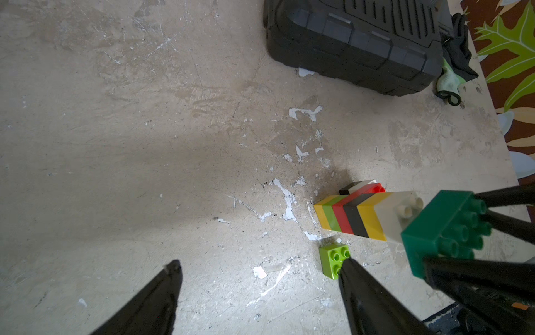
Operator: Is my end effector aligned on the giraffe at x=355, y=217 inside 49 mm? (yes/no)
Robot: no
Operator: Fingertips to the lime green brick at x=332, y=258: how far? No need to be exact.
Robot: 166 mm
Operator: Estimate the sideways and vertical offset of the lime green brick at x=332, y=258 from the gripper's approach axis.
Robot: 81 mm to the right, then 111 mm down
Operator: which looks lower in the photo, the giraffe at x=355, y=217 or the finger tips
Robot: the finger tips
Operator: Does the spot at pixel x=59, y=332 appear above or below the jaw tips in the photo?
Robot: below
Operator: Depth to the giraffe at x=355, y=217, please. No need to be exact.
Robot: 188 mm
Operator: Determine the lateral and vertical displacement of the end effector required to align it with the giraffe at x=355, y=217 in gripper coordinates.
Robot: 91 mm to the right, then 41 mm down
